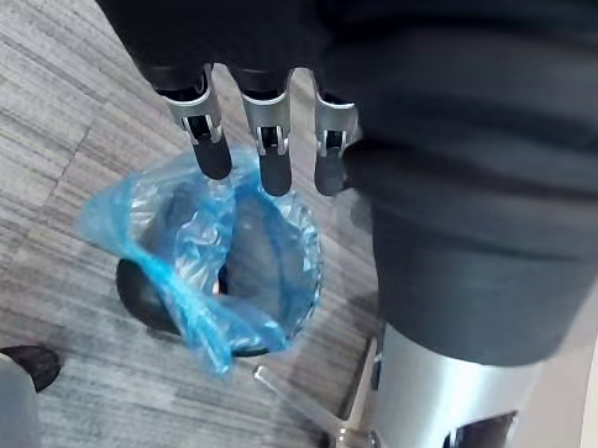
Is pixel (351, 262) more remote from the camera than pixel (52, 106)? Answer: Yes.
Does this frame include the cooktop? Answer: No.
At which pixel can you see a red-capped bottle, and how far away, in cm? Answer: Not found.
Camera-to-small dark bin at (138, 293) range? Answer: 60.5 cm.
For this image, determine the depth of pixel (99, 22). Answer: 63.2 cm.
